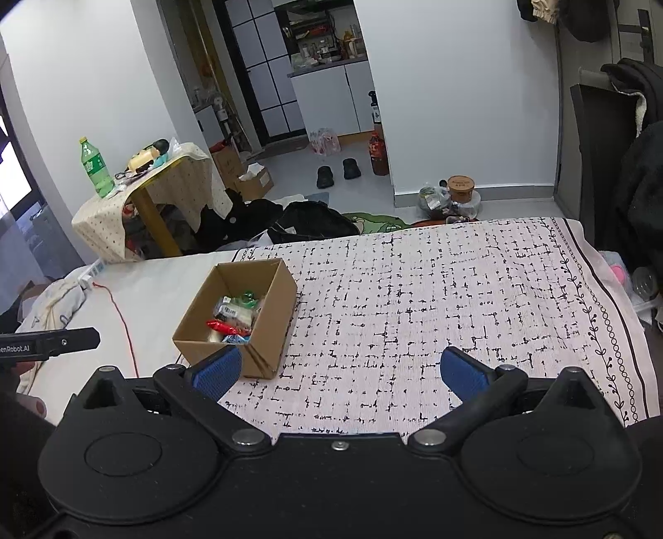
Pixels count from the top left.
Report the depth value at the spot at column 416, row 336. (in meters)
0.473m
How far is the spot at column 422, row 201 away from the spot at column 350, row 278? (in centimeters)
99.3cm
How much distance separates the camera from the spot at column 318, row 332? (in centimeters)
53.2cm
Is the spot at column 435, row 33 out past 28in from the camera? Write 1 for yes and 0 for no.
1
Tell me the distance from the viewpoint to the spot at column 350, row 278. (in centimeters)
62.1cm
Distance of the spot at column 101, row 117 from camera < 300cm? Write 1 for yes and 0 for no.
1
